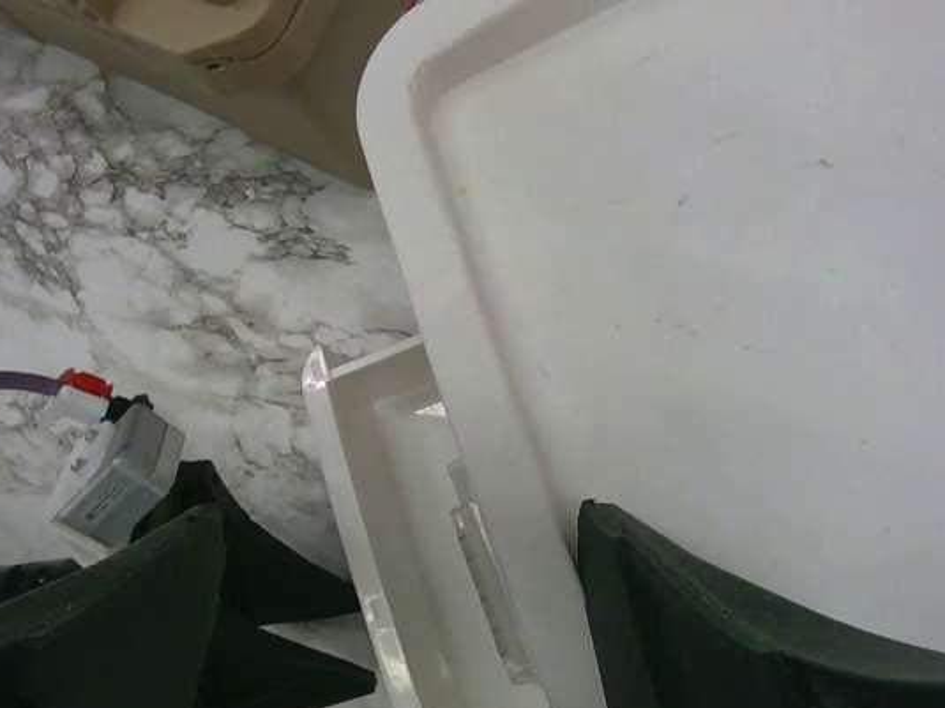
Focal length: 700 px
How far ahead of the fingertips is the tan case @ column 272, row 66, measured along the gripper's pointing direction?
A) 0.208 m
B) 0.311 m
A
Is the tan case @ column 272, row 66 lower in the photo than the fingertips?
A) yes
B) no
B
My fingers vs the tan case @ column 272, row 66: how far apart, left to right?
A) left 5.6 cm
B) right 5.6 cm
A
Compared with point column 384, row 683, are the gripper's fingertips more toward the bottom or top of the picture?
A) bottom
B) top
B
